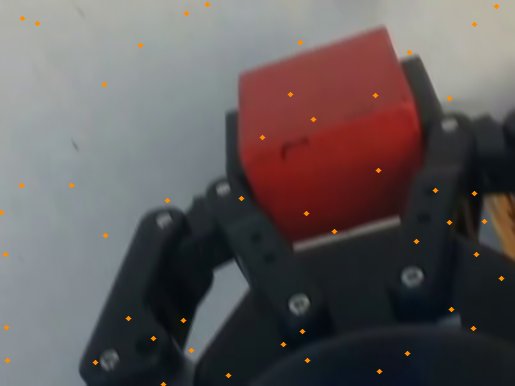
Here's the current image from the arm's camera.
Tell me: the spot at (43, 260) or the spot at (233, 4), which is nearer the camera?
The spot at (233, 4).
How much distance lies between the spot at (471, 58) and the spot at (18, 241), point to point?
About 25.5 centimeters.
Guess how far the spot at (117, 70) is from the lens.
About 37.5 centimeters.
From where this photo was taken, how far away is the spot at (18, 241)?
About 42.7 centimeters.
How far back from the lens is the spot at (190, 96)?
About 38.3 centimeters.
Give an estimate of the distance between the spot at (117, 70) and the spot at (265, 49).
About 7.2 centimeters.
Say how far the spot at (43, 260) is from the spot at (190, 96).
About 13.2 centimeters.
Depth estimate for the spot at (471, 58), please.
About 37.7 centimeters.
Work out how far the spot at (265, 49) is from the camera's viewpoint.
About 37.1 centimeters.
